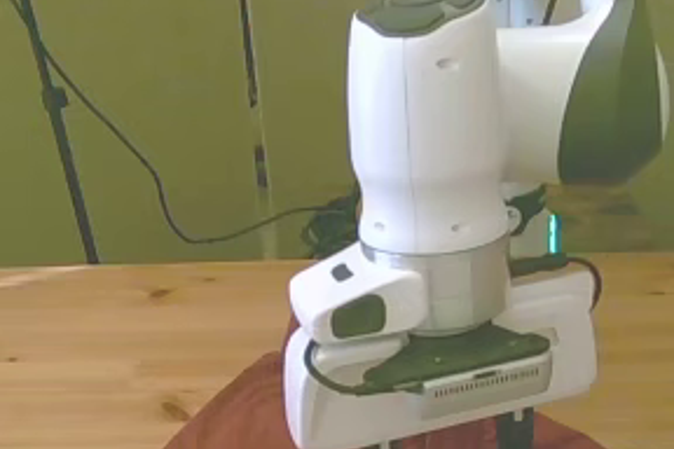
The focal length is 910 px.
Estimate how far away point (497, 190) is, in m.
0.51
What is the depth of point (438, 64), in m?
0.46
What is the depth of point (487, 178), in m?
0.49
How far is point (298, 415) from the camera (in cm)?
53.6
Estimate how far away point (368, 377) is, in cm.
54.5
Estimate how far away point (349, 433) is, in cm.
55.3
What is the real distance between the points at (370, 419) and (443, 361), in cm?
5.7
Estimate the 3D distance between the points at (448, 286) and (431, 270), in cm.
1.3
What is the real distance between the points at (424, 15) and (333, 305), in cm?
16.0
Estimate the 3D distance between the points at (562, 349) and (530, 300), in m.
0.04
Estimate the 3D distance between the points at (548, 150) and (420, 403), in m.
0.17
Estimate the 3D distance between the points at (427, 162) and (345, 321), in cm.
9.9
